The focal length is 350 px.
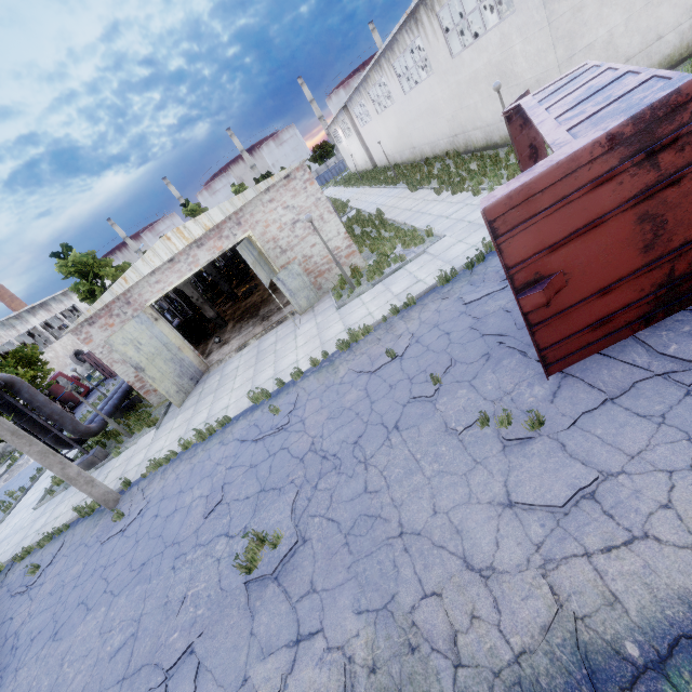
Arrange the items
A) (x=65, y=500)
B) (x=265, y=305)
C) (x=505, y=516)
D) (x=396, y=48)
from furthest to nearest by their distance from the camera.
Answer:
(x=396, y=48), (x=265, y=305), (x=65, y=500), (x=505, y=516)

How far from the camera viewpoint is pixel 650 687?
9.48 feet

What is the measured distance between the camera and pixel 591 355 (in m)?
5.56

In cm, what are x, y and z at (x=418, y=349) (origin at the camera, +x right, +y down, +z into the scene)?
(179, 9, 848)

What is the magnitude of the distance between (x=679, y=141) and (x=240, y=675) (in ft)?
29.6

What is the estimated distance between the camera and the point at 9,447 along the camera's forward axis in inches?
1198

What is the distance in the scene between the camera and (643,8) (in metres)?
12.5

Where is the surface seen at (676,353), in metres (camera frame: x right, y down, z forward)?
(4.59, 0.10, 4.81)

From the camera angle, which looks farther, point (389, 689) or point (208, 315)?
point (208, 315)

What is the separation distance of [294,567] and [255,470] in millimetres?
3051

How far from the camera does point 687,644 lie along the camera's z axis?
116 inches

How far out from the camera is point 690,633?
2990 mm

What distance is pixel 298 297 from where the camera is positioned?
14.9 meters

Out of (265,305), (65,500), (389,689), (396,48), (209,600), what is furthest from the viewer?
(396,48)

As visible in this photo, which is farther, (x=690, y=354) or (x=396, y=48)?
(x=396, y=48)

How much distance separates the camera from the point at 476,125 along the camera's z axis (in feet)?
64.4

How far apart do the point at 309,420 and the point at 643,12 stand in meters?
18.7

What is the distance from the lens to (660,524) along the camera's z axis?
3627 millimetres

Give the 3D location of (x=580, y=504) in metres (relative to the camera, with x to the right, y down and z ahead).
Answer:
(2.81, 1.90, 4.16)

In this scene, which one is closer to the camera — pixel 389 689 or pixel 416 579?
pixel 389 689

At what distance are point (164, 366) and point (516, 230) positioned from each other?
14.5m

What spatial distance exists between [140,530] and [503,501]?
9258mm

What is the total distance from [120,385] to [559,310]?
2234 cm
